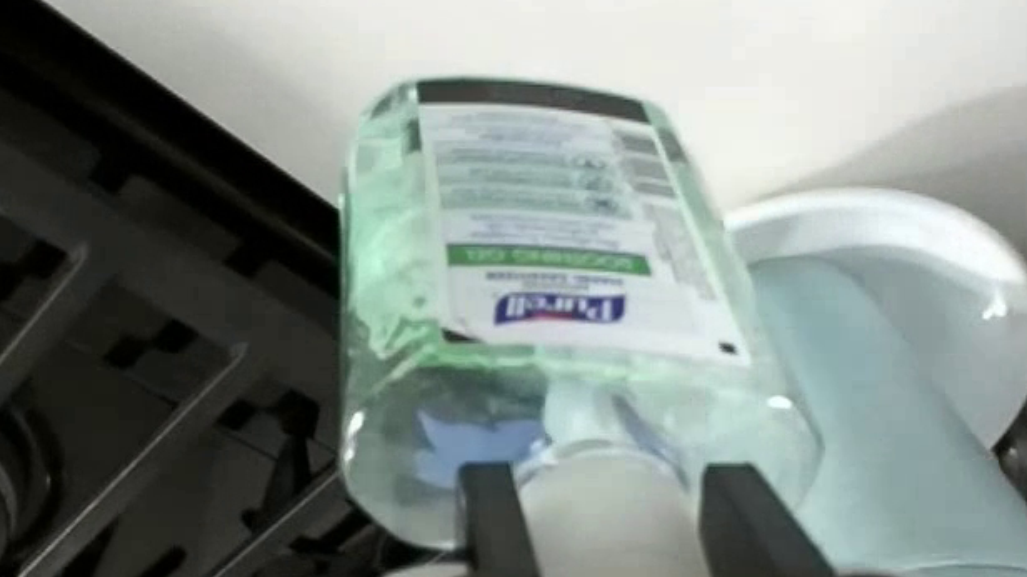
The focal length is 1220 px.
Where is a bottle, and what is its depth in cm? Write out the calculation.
Location: (552, 332)
Opposite edges: (342, 442), (817, 445)
Apparent size = sqrt((817 - 342)^2 + (445 - 442)^2) = 475 px
Actual size ≈ 6.9 cm
Distance = focal length * actual size / apparent size = 1220 * 6.9 / 475 = 17.7 cm
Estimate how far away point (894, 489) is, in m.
0.275
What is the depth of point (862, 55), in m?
0.317
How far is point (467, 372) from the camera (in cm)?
16.7
